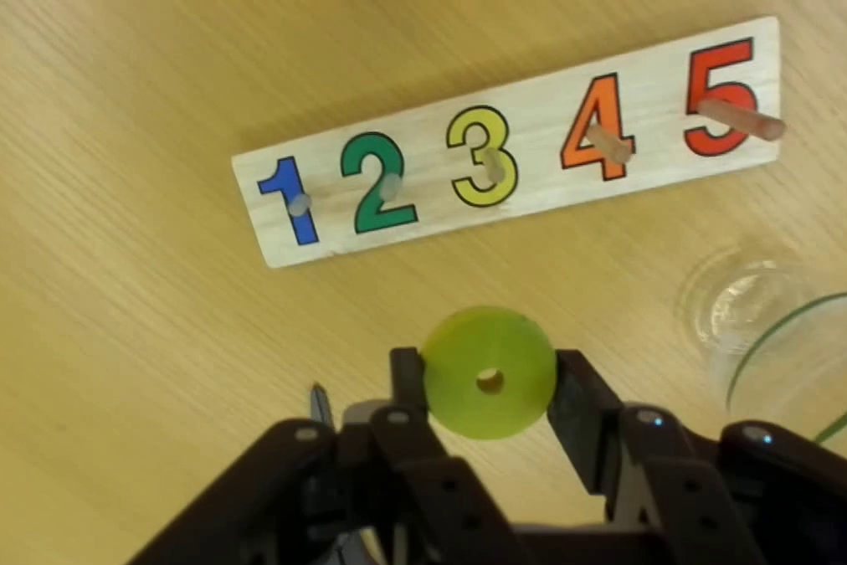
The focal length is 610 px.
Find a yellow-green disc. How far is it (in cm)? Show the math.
Location: (487, 350)
Edge pixels: (483, 306), (496, 438)
Apparent span = √((496 − 483)² + (438 − 306)²) = 133 px
Actual span ≈ 3.6 cm
Distance = focal length × actual span ÷ apparent span = 610 × 3.6 ÷ 133 = 16.5 cm
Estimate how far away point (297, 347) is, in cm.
31.7
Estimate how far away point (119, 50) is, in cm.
26.4
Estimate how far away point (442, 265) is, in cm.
28.8
